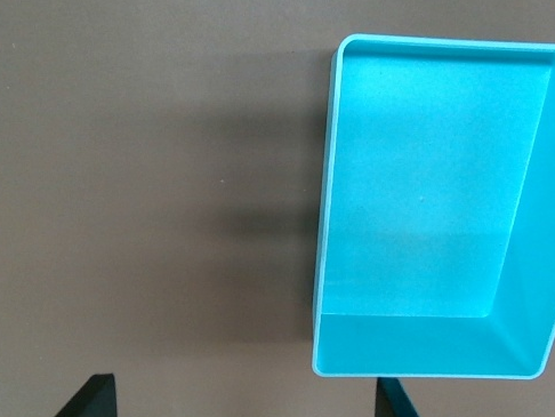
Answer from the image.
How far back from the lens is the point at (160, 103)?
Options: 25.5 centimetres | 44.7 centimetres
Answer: 44.7 centimetres
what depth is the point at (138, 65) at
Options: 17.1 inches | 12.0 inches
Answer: 17.1 inches
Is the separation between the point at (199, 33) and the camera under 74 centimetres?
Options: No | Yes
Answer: Yes
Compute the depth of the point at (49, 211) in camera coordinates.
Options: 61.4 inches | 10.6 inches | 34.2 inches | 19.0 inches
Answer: 19.0 inches
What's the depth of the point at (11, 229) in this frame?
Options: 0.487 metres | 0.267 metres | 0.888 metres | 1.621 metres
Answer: 0.487 metres
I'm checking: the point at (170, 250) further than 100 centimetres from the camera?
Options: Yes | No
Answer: No
